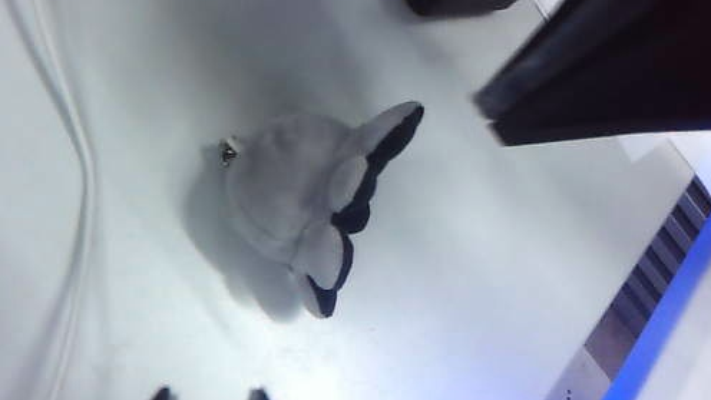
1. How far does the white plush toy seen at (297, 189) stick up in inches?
2.6
